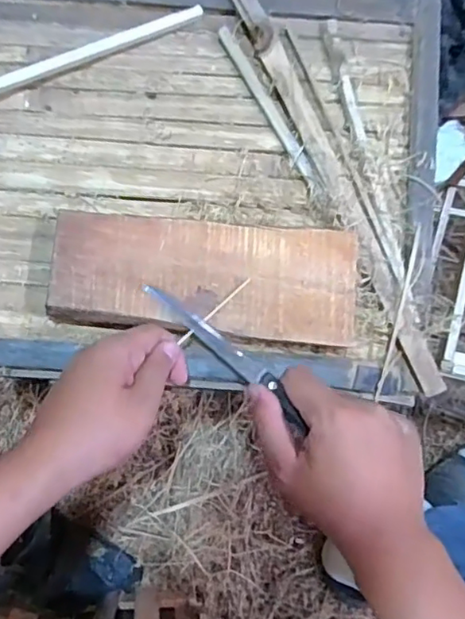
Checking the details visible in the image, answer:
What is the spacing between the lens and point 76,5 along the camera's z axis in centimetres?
47.9

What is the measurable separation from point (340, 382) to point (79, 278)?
219mm

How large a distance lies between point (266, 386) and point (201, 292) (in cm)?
8.4

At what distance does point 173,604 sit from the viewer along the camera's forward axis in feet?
2.410

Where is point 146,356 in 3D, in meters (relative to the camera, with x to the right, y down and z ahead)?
(-0.062, 0.033, 0.400)

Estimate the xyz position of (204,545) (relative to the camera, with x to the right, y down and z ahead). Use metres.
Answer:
(-0.038, 0.301, 0.732)

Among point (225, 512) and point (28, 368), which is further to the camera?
point (225, 512)

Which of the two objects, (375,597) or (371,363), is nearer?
(375,597)

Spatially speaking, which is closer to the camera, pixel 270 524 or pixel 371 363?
pixel 371 363

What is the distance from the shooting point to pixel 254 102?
0.489 metres

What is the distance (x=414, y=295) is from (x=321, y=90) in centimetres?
18.7

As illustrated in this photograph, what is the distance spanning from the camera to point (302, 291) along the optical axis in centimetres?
44.4

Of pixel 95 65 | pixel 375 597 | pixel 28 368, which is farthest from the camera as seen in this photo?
pixel 95 65

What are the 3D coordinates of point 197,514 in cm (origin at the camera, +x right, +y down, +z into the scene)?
(-4.8, 26.3, 73.5)

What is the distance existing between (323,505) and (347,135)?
11.50 inches

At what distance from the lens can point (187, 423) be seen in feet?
2.497

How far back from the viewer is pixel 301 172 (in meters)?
0.481

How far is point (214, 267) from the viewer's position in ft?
1.431

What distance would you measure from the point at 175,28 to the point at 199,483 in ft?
1.735

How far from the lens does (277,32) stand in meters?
0.490

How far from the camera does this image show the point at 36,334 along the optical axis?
17.26 inches

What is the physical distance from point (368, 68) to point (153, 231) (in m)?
0.237

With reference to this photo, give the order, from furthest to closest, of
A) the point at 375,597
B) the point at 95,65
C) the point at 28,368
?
1. the point at 95,65
2. the point at 28,368
3. the point at 375,597
